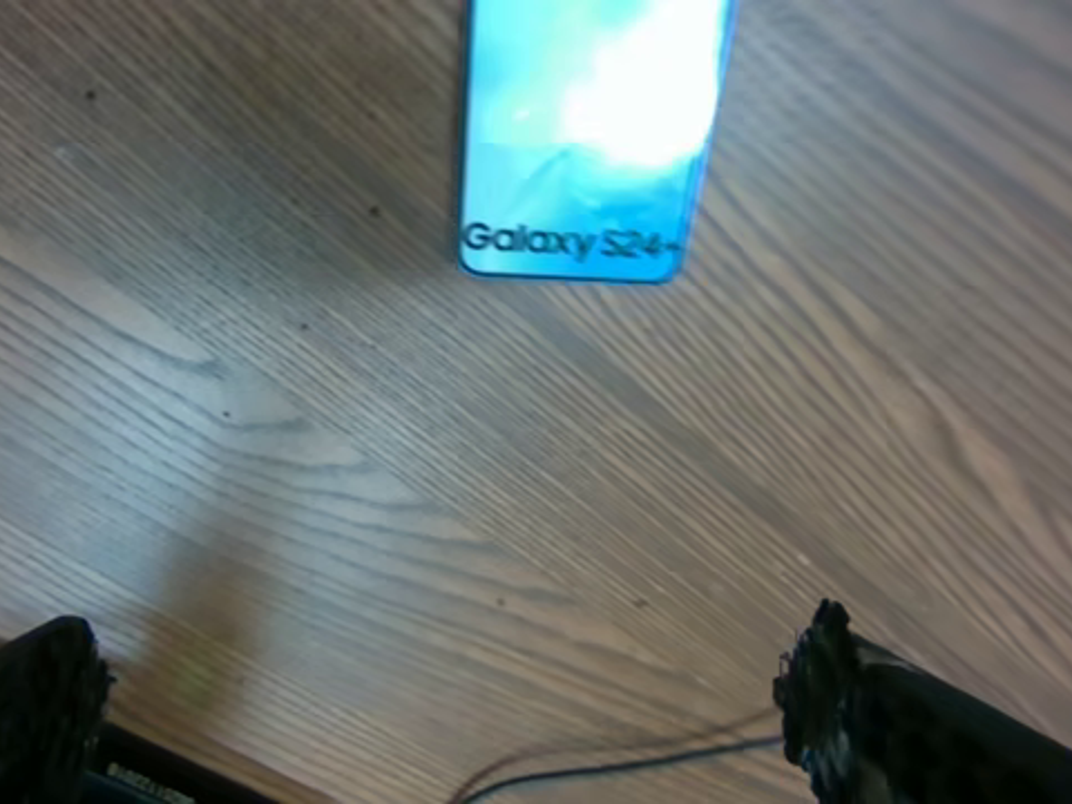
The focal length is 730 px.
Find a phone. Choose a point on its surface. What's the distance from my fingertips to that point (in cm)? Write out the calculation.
Where the fingertips would meet: at (453, 660), depth ≈ 9.5 cm
Phone: at (595, 70), depth ≈ 21.1 cm
Forward = object depth - fingertip depth = 21.1 - 9.5 = 11.6 cm
Right of the fingertips ≈ 4.0 cm
Down from the fingertips ≈ -13.1 cm
Distance = √(forward² + right² + down²) = √(11.6² + 4.0² + (-13.1)²) = 17.9 cm
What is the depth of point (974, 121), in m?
0.227
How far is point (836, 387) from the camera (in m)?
0.271
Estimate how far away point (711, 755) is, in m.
0.371
